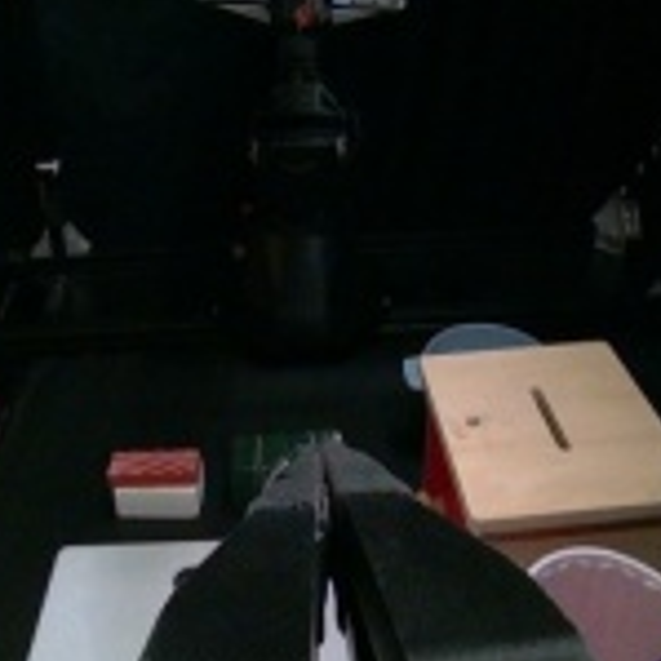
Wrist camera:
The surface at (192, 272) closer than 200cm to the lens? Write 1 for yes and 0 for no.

1

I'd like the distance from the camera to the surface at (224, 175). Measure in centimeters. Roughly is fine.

103cm

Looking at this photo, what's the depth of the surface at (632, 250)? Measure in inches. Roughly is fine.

41in

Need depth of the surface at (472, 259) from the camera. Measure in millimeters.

1049mm

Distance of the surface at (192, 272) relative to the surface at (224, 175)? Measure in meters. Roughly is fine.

0.12m

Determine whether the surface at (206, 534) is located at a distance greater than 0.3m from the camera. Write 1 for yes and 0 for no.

1

